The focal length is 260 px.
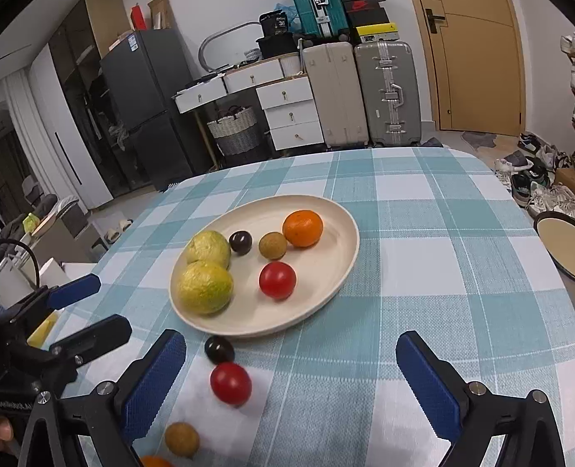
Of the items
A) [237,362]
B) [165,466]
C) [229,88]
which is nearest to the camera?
[165,466]

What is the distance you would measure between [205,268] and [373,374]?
0.155m

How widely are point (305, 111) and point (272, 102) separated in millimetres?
236

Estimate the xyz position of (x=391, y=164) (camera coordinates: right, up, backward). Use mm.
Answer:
(165, 115, -380)

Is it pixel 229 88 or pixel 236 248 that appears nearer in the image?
pixel 236 248

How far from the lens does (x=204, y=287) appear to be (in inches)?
7.90

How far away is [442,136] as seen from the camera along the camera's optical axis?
177.9 centimetres

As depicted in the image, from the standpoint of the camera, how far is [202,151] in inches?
77.42

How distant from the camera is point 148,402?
0.210 feet

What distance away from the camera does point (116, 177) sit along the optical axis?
7.388 feet

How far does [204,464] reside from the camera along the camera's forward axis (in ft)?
0.370

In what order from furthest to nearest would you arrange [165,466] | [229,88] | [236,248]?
[229,88] > [236,248] > [165,466]

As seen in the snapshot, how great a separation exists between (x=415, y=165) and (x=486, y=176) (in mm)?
118

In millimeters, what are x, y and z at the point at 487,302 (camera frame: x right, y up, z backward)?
(161, -50, -154)

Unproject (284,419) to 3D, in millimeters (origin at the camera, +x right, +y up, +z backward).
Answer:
(-2, -120, -134)

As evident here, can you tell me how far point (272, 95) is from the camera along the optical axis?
1586 mm

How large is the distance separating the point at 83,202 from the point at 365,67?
11.176 feet

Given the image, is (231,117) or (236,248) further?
(231,117)

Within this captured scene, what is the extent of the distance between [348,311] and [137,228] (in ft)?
1.450

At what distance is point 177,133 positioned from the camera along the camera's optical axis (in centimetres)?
172.8

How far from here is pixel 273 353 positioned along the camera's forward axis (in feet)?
0.587

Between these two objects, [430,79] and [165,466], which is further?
[430,79]

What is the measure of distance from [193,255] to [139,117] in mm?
2047
